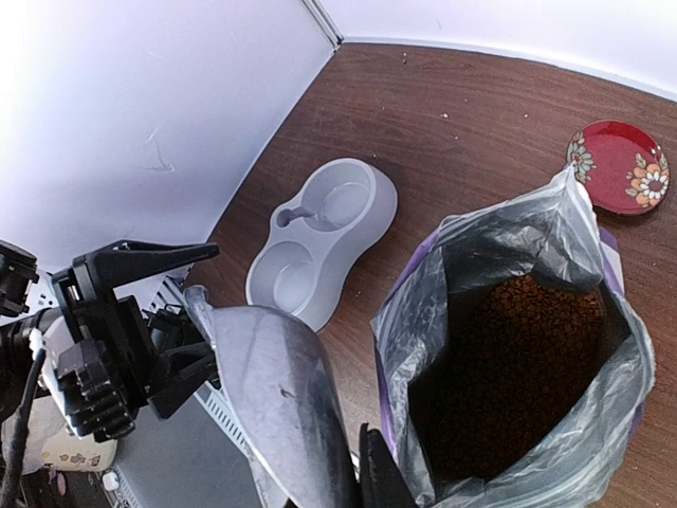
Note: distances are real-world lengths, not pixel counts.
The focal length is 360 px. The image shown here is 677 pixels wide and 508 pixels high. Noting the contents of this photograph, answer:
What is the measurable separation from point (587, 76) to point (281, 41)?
641mm

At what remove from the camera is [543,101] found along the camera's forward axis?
19.26 inches

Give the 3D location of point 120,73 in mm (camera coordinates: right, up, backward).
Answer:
(-407, 323, -510)

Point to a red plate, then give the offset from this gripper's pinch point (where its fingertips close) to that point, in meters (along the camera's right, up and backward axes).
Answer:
(622, 167), offset (0.388, 0.171, -0.295)

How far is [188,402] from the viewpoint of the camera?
1.946 feet

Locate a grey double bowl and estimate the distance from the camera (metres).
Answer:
(317, 238), 0.528 metres

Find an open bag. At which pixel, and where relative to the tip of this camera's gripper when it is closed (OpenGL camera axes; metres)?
[497,249], offset (0.097, 0.056, -0.123)

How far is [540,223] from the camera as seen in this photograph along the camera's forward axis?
0.188 metres

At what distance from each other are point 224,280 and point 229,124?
13.08 inches

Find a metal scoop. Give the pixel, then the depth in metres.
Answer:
[280, 402], 0.077 metres

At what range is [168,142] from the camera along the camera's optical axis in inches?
24.91

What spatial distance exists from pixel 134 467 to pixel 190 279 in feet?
1.489

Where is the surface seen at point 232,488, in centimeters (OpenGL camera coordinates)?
(-18.5, -39.4, -48.7)

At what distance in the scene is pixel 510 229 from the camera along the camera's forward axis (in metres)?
0.196

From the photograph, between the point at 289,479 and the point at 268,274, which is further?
the point at 268,274

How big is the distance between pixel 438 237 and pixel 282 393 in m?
0.110

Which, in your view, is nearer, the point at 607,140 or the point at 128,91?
the point at 607,140

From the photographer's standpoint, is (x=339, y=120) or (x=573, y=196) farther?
(x=339, y=120)

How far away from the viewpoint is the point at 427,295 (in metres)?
0.194

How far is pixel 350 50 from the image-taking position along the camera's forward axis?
2.496 feet

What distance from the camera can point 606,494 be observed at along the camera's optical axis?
270 millimetres
